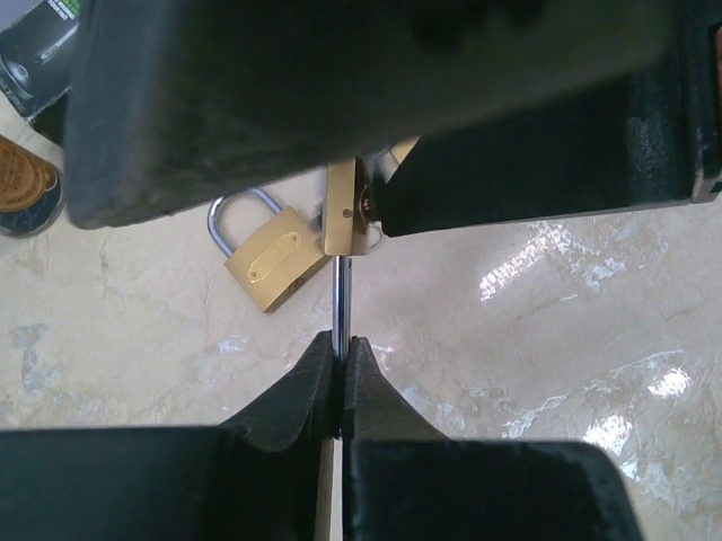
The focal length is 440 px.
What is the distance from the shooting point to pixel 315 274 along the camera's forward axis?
329mm

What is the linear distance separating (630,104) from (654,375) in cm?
24.8

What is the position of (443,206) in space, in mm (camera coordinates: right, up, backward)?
(21, 19, -123)

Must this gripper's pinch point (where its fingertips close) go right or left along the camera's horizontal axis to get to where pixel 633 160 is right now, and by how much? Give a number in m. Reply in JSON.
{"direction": "right", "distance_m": 0.066}

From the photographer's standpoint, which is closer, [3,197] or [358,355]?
[358,355]

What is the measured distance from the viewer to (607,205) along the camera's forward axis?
0.099 metres

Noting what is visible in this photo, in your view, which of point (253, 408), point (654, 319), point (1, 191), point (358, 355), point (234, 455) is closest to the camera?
point (234, 455)

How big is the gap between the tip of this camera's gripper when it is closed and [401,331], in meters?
0.165

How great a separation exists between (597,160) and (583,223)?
23.4 centimetres

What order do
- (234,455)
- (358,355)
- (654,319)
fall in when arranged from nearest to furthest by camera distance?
(234,455), (358,355), (654,319)

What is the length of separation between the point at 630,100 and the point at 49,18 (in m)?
0.455

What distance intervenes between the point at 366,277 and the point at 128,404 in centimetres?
20.1

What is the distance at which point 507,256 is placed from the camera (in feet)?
1.026

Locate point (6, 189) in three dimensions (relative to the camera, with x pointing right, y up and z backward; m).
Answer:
(-0.272, 0.063, -0.327)

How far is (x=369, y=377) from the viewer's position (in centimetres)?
10.3

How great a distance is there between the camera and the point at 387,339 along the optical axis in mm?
310

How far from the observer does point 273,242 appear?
0.322 meters

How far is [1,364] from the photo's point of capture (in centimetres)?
34.8

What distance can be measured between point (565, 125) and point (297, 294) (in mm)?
251

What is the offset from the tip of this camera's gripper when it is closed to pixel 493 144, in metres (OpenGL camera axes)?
(0.041, 0.058, 0.035)

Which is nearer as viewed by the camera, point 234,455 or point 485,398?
point 234,455

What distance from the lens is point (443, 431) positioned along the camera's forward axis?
0.950ft

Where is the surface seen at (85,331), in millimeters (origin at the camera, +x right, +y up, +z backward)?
(-224, -46, -345)

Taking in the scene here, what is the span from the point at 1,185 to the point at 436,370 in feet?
1.134

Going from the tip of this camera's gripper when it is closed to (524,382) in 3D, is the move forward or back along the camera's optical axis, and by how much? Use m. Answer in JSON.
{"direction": "forward", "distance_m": 0.142}

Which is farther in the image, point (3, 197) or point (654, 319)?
point (3, 197)

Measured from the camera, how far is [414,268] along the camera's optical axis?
32.0 cm
